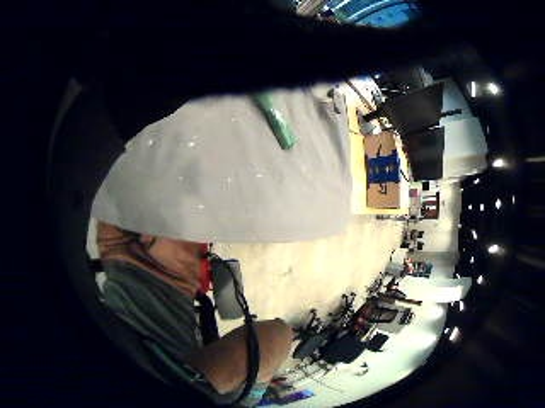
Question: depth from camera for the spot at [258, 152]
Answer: 203 mm

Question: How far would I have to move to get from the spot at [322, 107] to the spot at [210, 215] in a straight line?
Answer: 332 mm

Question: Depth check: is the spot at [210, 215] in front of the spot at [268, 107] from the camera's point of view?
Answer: yes

